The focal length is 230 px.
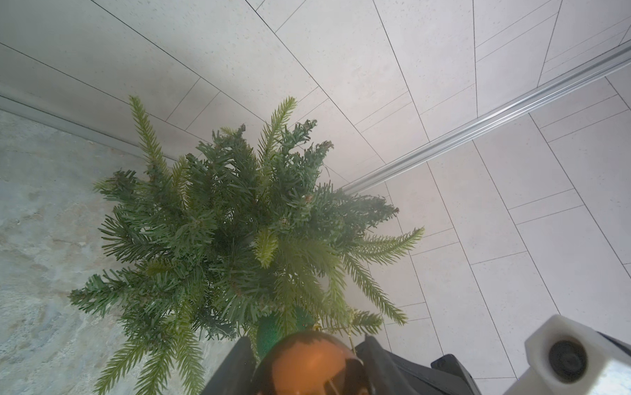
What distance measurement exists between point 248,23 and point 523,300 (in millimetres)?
747

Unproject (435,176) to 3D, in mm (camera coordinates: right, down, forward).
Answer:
(343, -54, 688)

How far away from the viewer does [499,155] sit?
0.619 meters

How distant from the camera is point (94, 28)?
0.295 metres

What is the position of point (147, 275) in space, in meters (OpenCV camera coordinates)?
(-0.153, 0.066, 0.205)

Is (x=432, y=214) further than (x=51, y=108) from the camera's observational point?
Yes

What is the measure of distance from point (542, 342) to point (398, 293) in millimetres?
565

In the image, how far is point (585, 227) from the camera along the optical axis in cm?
51.3

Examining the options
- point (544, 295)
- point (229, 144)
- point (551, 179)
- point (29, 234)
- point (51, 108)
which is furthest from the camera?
point (551, 179)

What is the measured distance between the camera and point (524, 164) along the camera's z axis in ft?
1.929

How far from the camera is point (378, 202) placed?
0.685ft

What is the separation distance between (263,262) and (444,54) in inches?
19.16

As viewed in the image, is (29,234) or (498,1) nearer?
(29,234)

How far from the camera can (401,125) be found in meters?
0.599

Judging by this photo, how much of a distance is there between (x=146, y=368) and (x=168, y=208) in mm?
128

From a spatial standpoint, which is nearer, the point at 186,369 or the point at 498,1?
the point at 186,369

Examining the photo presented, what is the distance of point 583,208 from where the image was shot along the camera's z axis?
1.708 ft

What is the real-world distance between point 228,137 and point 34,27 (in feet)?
1.020

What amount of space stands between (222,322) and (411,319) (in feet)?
1.903

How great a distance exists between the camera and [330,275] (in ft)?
0.502

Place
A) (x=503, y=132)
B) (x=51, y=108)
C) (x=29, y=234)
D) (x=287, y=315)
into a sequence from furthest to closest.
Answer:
(x=503, y=132) > (x=51, y=108) > (x=29, y=234) > (x=287, y=315)

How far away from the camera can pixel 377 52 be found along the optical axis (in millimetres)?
412

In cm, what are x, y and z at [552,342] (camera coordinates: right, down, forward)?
(14.4, 8.3, 14.4)
